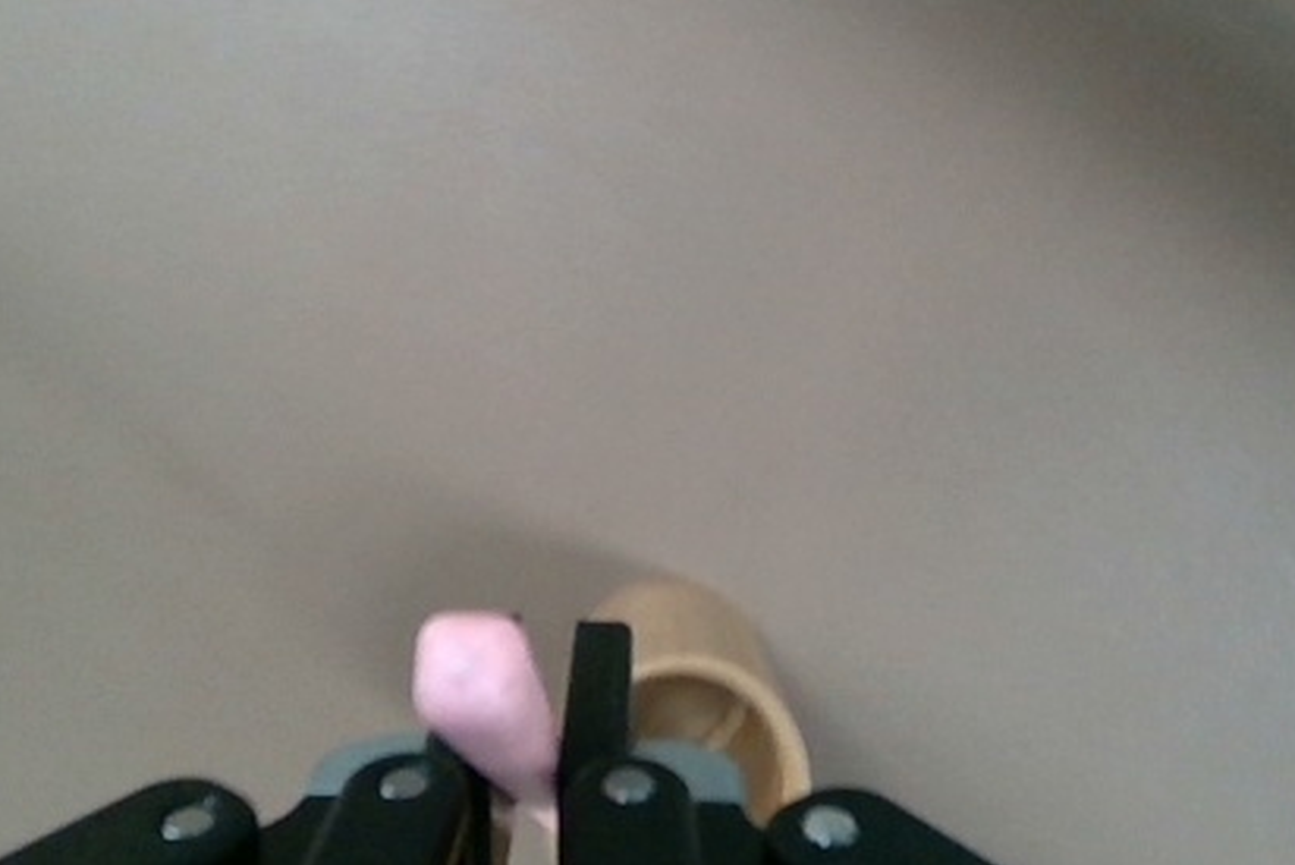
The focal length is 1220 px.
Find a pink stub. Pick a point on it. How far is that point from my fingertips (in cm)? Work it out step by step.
Where the fingertips would meet: pixel (553, 696), depth ≈ 16.4 cm
Pink stub: pixel (482, 696), depth ≈ 12.3 cm
Forward = object depth − fingertip depth = 12.3 − 16.4 = -4.1 cm
Right of the fingertips ≈ -0.4 cm
Down from the fingertips ≈ -1.5 cm
Distance = √(forward² + right² + down²) = √((-4.1)² + (-0.4)² + (-1.5)²) = 4.4 cm
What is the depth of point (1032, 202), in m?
0.498
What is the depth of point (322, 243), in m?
0.499
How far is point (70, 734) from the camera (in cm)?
49.3
